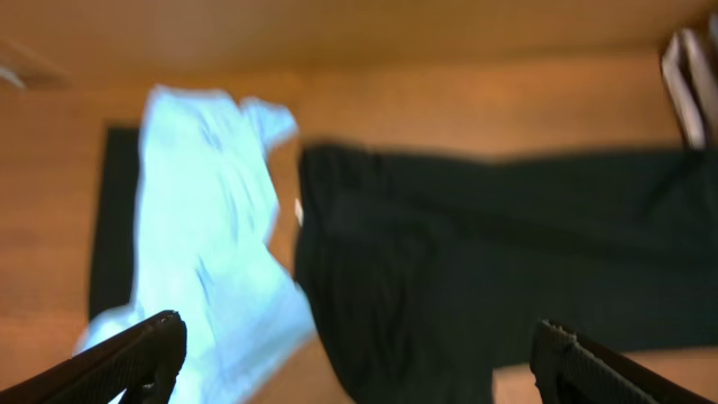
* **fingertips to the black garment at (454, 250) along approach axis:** 35.7 centimeters
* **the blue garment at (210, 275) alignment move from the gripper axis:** left 20.2 centimeters, down 23.1 centimeters
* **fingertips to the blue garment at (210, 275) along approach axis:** 32.5 centimeters
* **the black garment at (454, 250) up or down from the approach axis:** down
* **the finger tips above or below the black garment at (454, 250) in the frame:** below
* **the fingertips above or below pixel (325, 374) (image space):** above
